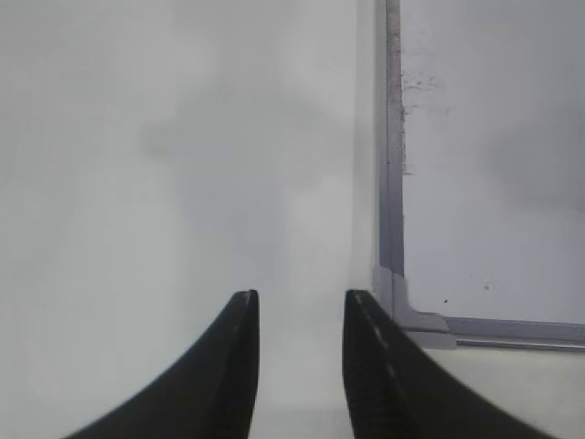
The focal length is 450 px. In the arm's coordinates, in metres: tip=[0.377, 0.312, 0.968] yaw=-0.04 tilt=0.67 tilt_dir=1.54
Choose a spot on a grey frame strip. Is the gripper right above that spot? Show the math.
Grey frame strip: pixel (430, 329)
Spot straight below the gripper: (299, 341)
Gap right in the picture ≈ 0.082 m
Gap up in the picture ≈ 0.009 m
Picture right, in the arm's axes = (cos(yaw), sin(yaw)) = (cos(-0.04), sin(-0.04)) = (0.999, -0.040)
Picture up, in the arm's axes = (-sin(yaw), cos(yaw)) = (0.040, 0.999)
Move = gap right × picture right + gap up × picture up = 0.082 × (0.999, -0.040) + 0.009 × (0.040, 0.999) = (0.082, 0.006) m
Target = tip + move = (0.377, 0.312) + (0.082, 0.006) = (0.459, 0.318) m
Distance to move = √(0.082² + 0.006²) = 0.082 m
Lined up (within 0.02 m)? 0.082 ≥ 0.02, so no
